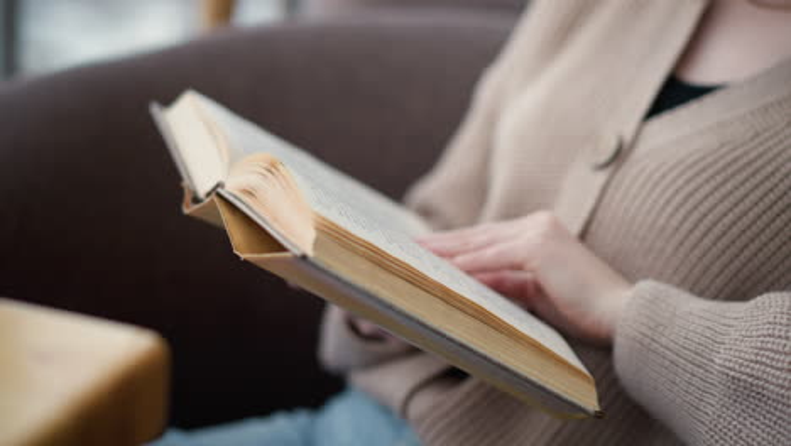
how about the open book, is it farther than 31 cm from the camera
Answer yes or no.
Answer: yes
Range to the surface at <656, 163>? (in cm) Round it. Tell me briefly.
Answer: The surface at <656, 163> sits 78 cm from the camera.
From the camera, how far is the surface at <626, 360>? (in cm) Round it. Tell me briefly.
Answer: The distance from the camera to the surface at <626, 360> is 71 cm.
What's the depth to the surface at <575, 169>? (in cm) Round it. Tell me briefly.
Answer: The range from the camera to the surface at <575, 169> is 83 cm.
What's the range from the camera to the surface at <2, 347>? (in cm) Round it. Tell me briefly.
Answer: The surface at <2, 347> is at a depth of 77 cm.
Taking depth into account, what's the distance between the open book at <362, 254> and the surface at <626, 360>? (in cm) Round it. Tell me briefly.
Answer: The open book at <362, 254> and the surface at <626, 360> sit about 22 cm from each other.
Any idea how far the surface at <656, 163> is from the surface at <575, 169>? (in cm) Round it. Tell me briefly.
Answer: Taking depth into account, the surface at <656, 163> and the surface at <575, 169> are 6 cm apart.
